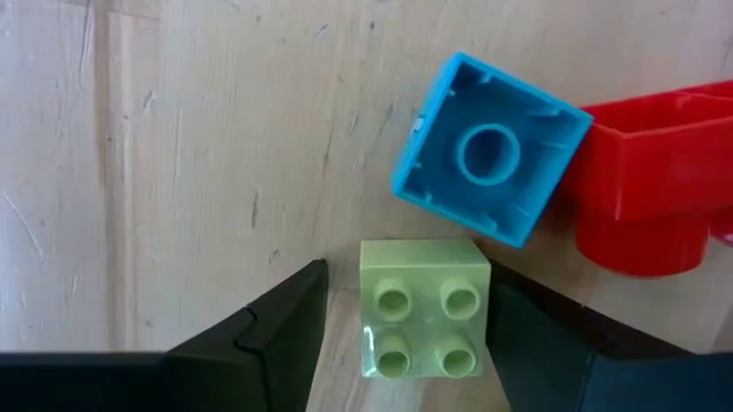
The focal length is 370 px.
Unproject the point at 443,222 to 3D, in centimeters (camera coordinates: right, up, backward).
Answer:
(2.0, -0.4, -10.1)

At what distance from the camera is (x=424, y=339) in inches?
3.49

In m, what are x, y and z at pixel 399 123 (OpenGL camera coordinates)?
(0.007, 0.022, -0.094)

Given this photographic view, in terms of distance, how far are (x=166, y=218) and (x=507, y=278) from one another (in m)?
0.090

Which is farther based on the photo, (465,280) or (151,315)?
(151,315)

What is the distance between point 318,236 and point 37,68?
80 mm

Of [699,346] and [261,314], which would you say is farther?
[699,346]

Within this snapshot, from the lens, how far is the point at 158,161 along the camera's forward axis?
96 mm

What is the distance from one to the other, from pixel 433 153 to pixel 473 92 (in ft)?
0.047

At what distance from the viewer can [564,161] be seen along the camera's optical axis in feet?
0.242

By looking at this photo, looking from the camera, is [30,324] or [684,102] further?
[30,324]

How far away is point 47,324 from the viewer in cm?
10.8

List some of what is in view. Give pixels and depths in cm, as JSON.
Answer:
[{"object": "pale green brick", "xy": [424, 322], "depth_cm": 8.8}]

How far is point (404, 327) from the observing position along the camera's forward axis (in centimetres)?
8.8

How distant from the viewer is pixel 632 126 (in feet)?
0.280

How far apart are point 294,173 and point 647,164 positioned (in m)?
0.077

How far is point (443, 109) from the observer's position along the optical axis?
74mm

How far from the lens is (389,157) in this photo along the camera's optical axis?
0.096 meters
